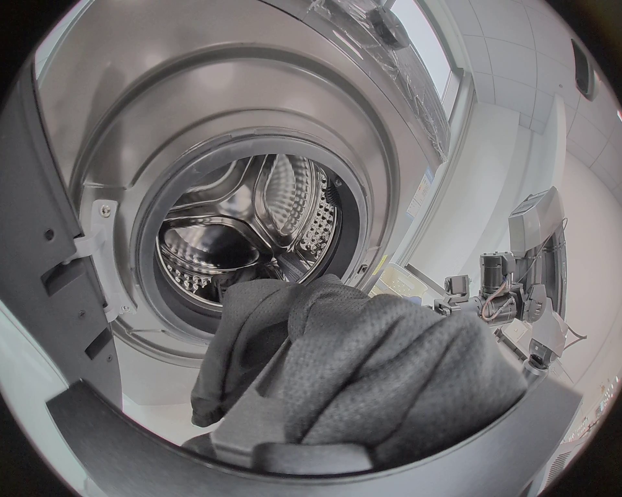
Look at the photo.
Euclidean distance the perforated steel drum at column 285, row 202 to the surface at column 288, row 169 ... 0.101 metres.
the surface at column 349, row 248 distance from viewpoint ... 0.296 metres.
closest between the surface at column 380, row 177 and the perforated steel drum at column 285, row 202 ... The surface at column 380, row 177.
depth offset the surface at column 213, row 253 relative to the surface at column 359, row 149 ... 0.293 metres.
shallower of the surface at column 196, row 311 and the surface at column 323, row 99 ... The surface at column 323, row 99.
lens-to-surface at column 288, row 169 distance ... 0.453 metres.
